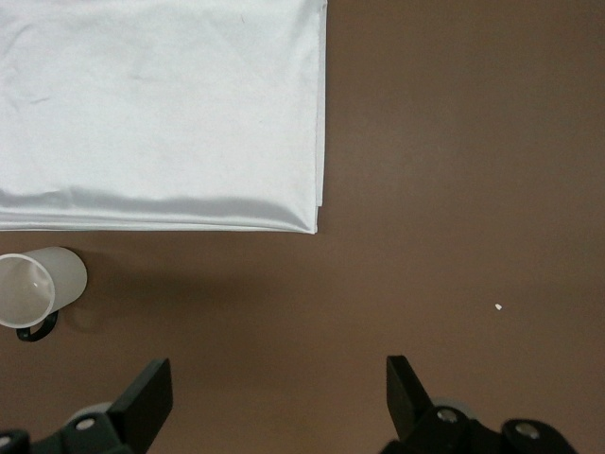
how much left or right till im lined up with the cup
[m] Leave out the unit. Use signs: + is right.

-0.304

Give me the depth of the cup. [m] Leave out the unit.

0.471

